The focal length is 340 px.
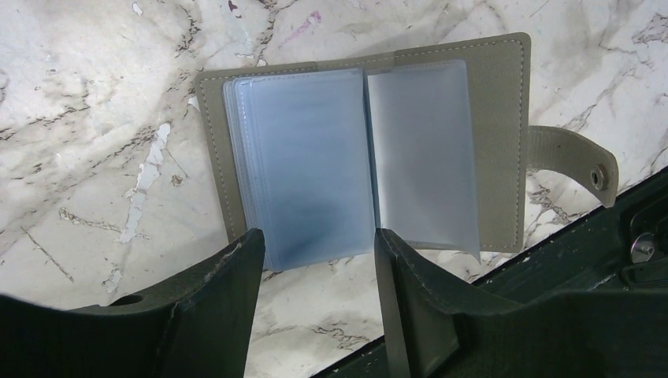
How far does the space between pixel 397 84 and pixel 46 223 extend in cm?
17.1

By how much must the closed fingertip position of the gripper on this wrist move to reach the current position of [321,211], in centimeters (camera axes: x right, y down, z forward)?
(-0.1, -0.9, 2.4)

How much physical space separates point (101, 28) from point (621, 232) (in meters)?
0.38

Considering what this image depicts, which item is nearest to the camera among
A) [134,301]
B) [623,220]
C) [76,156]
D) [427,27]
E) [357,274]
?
[134,301]

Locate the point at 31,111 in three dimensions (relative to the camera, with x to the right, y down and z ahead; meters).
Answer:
(-0.126, -0.034, 0.139)

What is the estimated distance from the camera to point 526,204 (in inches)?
9.53

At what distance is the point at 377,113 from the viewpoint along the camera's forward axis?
0.560ft

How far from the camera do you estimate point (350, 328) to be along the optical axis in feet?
0.71

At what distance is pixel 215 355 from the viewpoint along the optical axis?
0.283 feet

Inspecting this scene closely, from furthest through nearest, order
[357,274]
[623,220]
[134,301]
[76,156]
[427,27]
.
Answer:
[623,220]
[357,274]
[427,27]
[76,156]
[134,301]

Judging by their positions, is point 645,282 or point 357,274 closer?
point 357,274

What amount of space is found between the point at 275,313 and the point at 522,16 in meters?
0.23

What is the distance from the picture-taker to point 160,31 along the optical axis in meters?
0.15

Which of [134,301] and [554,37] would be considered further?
[554,37]

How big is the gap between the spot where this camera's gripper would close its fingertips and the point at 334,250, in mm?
34

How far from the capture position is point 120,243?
16.2 cm

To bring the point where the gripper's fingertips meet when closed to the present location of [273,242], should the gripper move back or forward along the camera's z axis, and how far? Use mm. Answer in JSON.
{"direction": "forward", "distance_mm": 20}

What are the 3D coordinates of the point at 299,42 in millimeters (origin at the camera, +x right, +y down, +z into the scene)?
(-19, -74, 167)

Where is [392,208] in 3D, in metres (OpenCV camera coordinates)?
(0.030, 0.008, 0.184)

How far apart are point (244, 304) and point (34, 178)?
0.369ft

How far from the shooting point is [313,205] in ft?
0.56

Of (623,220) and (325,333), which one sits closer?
(325,333)

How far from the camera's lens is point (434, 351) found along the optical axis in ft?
0.21

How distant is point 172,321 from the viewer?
0.06 m

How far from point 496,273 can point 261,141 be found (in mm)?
196

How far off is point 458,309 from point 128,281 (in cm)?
16.5

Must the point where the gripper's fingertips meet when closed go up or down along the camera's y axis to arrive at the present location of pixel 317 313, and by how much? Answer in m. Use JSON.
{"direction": "down", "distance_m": 0.054}
